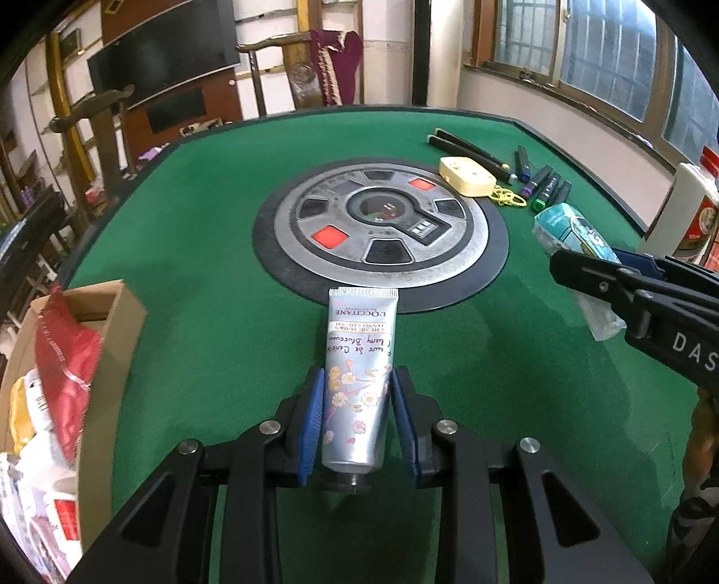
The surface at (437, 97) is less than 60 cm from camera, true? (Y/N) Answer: N
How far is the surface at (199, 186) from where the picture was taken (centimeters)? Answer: Approximately 29.9 cm.
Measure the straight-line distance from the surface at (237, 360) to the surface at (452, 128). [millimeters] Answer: Around 501 mm, point to point.
